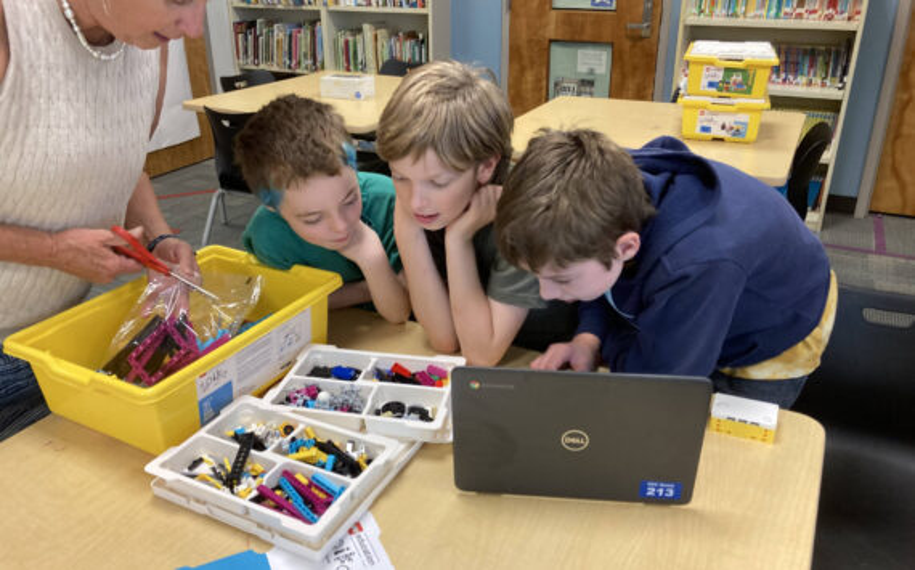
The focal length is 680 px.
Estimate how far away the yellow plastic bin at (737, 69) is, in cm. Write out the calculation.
Opposite edges: (684, 62), (779, 64)
True span ~ 32.6 cm
Apparent span = sqrt((779 - 684)**2 + (64 - 62)**2) = 95 px
Depth = focal length * true span / apparent span = 680 * 32.6 / 95 = 233.3 cm
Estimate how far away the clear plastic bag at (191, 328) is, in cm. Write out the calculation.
Opposite edges: (101, 370), (261, 277)
True span ~ 29.7 cm
Apparent span = sqrt((261 - 101)**2 + (370 - 277)**2) = 185 px
Depth = focal length * true span / apparent span = 680 * 29.7 / 185 = 109.2 cm
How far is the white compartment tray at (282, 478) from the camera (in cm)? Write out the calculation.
Opposite edges: (146, 471), (419, 445)
True span ~ 34.8 cm
Apparent span = sqrt((419 - 146)**2 + (471 - 445)**2) = 274 px
Depth = focal length * true span / apparent span = 680 * 34.8 / 274 = 86.4 cm
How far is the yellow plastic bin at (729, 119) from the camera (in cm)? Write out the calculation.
Opposite edges: (678, 102), (769, 105)
True span ~ 31.2 cm
Apparent span = sqrt((769 - 678)**2 + (105 - 102)**2) = 91 px
Depth = focal length * true span / apparent span = 680 * 31.2 / 91 = 233.1 cm
